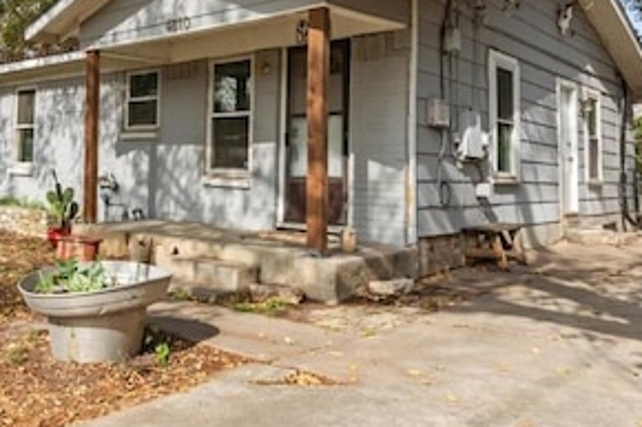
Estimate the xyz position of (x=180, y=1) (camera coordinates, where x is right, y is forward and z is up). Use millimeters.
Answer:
(-1642, 7761, 2480)

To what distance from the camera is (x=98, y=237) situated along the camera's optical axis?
27.3 feet

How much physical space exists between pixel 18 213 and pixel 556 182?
8557mm

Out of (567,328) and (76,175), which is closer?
(567,328)

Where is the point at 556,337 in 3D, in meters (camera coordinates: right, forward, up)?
(1.68, 5.65, -0.89)

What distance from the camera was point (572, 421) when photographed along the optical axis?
3903 millimetres

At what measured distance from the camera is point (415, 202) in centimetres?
751

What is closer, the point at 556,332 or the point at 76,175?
the point at 556,332

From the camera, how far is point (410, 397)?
409 cm

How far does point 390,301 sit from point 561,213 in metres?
5.81

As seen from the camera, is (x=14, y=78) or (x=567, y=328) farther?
(x=14, y=78)

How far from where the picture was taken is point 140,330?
15.1ft

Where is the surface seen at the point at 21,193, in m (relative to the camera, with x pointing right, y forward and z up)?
(-5.29, 11.48, 0.34)

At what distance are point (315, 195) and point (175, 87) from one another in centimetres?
367

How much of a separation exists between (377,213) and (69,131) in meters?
5.73

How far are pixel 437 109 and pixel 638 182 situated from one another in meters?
8.81

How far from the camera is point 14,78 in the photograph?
11611mm

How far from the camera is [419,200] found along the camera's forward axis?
7.61m

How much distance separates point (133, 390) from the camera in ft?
13.2

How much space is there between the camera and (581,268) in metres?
9.08

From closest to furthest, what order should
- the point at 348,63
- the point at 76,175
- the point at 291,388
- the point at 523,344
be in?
the point at 291,388
the point at 523,344
the point at 348,63
the point at 76,175

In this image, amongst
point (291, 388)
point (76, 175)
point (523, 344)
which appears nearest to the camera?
point (291, 388)

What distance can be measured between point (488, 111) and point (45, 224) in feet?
22.2
